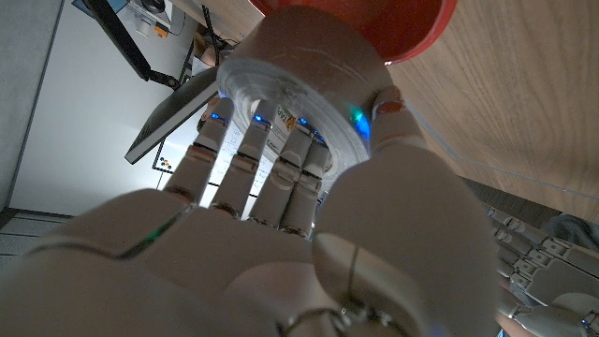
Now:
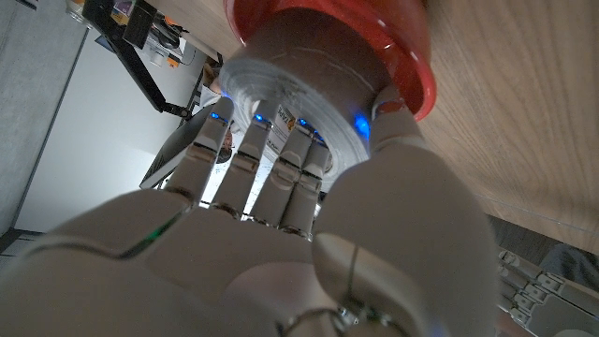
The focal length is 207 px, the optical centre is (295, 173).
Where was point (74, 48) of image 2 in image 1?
[51, 14]
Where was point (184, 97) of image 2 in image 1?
[174, 70]
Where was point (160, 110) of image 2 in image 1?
[145, 79]
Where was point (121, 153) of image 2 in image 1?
[112, 130]
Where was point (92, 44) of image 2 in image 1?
[70, 9]
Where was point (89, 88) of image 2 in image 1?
[72, 60]
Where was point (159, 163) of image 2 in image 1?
[146, 131]
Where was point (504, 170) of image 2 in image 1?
[516, 129]
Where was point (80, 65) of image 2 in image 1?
[61, 34]
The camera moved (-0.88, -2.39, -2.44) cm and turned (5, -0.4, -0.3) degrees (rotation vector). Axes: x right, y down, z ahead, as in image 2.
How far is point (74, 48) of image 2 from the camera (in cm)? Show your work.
Same point in image 1: (51, 14)
Lens distortion: small, but non-square pixels can throw off triangulation
Depth by eye: about 146.8 cm
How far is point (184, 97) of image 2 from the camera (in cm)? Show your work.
Same point in image 1: (174, 70)
Lens distortion: small, but non-square pixels can throw off triangulation
Depth by eye: about 191.6 cm
